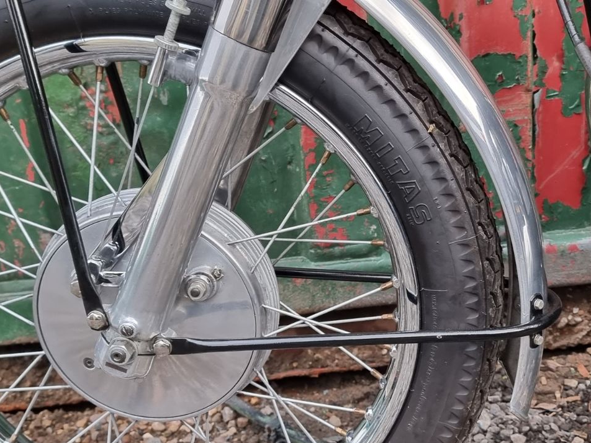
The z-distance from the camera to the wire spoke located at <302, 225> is 958mm.
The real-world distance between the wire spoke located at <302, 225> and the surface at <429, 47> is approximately 230mm.
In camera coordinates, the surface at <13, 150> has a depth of 1307mm.
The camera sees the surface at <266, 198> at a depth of 1363mm.
